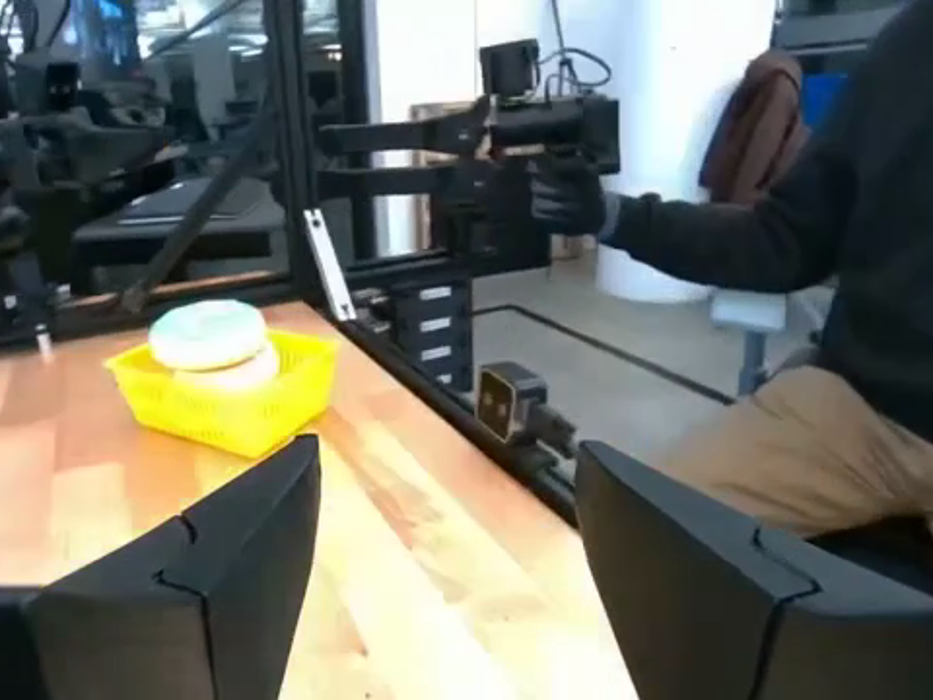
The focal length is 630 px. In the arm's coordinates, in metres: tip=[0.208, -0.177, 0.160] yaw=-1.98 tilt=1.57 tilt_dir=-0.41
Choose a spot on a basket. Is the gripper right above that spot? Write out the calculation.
Basket: at (240, 420)
Spot straight below the gripper: below the picture
Error right in the picture ≈ -0.114 m
Error up in the picture ≈ 0.298 m
Picture right, in the arm's axes = (cos(yaw), sin(yaw)) = (cos(-1.98), sin(-1.98)) = (-0.398, -0.917)
Picture up, in the arm's axes = (-sin(yaw), cos(yaw)) = (0.917, -0.398)
Move = error right × picture right + error up × picture up = -0.114 × (-0.398, -0.917) + 0.298 × (0.917, -0.398) = (0.319, -0.014) m
Goal = tip + move = (0.208, -0.177) + (0.319, -0.014) = (0.527, -0.191) m
Length of the move = √(0.319² + (-0.014)²) = 0.319 m
Lined up (within 0.02 m)? 0.319 ≥ 0.02, so no
